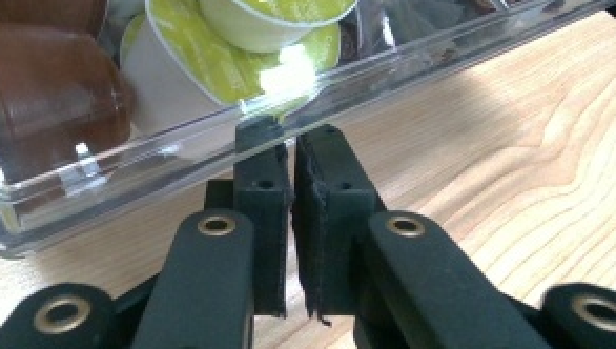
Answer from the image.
Euclidean pixel column 148, row 144–pixel column 297, row 333 (centimeters):
9.7
pixel column 251, row 200 depth (from camera) (centimeters):
8.5
nearest pick (pixel column 263, row 5, pixel column 297, row 333):
pixel column 263, row 5
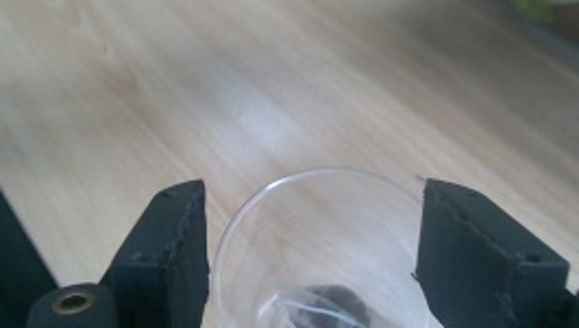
Euclidean pixel column 329, row 140–pixel column 129, row 307 (centimeters):
21.0
pixel column 362, row 120 depth (from camera) (centimeters):
27.7
nearest pick (pixel column 129, row 307, pixel column 329, row 140):
pixel column 129, row 307
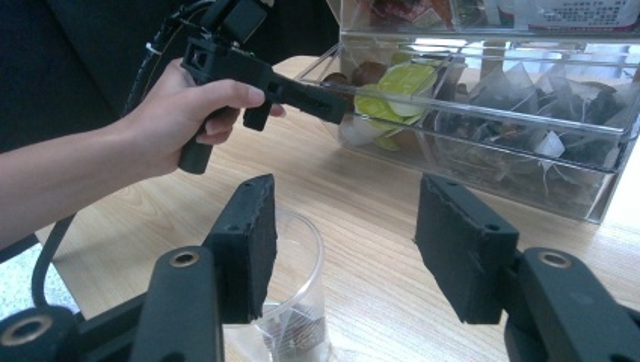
Euclidean pixel column 187, row 272–the plastic cup at column 298, row 300 (centimeters):
9.6
the plastic cup at column 298, row 300 depth (from camera) (centimeters):
15.0
nearest pick (pixel column 272, row 142, pixel column 589, row 27):
pixel column 589, row 27
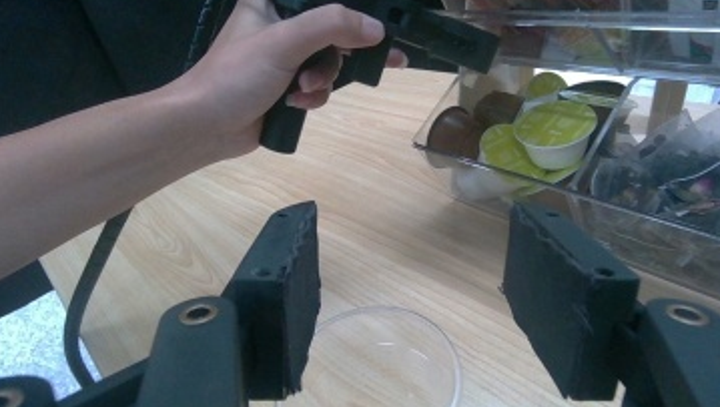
Euclidean pixel column 121, row 29–pixel column 418, row 247 (centimeters):
106.1
pixel column 121, row 29 depth (from camera) (centimeters):
108.2
nearest pick (pixel column 237, row 33, pixel column 480, row 7):
pixel column 237, row 33
